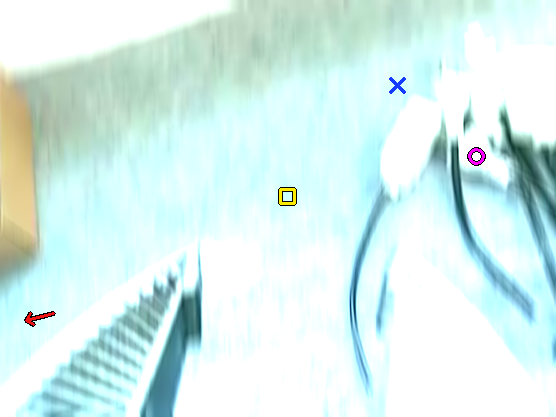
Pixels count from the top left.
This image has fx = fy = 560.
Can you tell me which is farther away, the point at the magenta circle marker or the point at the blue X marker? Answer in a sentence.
It would be the point at the blue X marker.
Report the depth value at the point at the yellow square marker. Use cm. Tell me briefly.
Roughly 42.1 cm from the viewpoint.
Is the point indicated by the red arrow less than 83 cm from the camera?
yes
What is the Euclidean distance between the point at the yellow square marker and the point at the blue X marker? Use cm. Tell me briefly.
Just about 12.4 cm.
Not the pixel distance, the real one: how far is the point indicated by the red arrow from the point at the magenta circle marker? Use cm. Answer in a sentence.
My estimate is 34.6 cm.
